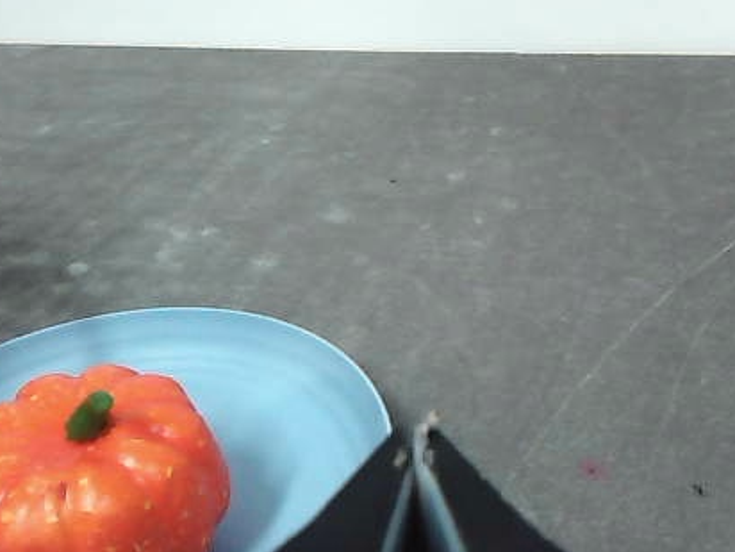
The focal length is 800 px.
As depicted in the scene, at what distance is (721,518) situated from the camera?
10.49 inches

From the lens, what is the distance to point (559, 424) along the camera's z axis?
0.313 m

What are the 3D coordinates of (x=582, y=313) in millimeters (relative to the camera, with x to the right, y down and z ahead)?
(102, 18, 375)

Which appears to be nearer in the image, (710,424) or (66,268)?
(710,424)

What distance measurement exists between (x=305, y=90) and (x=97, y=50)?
268mm

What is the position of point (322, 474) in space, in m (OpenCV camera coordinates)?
(-0.017, 0.073, 0.297)

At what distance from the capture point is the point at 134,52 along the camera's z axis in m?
0.816

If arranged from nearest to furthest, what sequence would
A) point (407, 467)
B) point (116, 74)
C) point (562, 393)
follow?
1. point (407, 467)
2. point (562, 393)
3. point (116, 74)

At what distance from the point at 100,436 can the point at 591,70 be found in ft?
1.851

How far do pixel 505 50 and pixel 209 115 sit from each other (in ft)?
0.936

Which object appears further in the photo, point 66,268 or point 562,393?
point 66,268

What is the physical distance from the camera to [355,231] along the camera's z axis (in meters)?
0.464

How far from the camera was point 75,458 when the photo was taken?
0.236 m

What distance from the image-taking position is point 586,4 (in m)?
0.710

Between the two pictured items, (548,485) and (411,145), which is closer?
(548,485)

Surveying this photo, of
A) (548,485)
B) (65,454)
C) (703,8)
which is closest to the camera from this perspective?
(65,454)

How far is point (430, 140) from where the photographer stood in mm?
575

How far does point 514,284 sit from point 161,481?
0.220 metres

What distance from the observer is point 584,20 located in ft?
2.353

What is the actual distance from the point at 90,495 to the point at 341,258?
233mm

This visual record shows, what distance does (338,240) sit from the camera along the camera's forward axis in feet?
1.500

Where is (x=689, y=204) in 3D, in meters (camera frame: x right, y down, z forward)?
(0.188, -0.042, 0.461)
